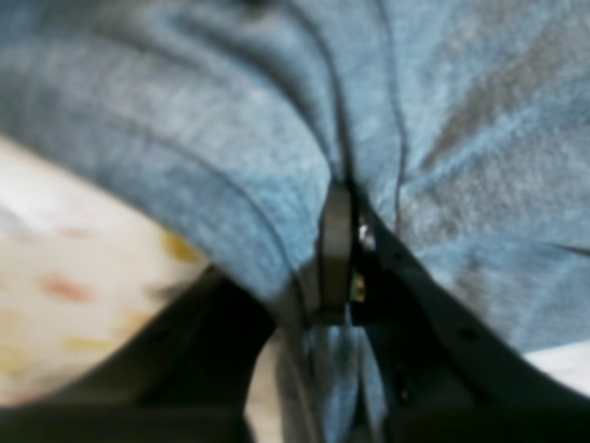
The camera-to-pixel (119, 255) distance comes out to 11.4 cm.
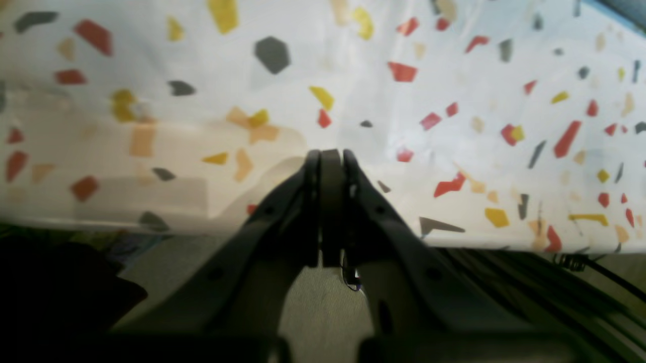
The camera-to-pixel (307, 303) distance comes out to 101.8 cm.
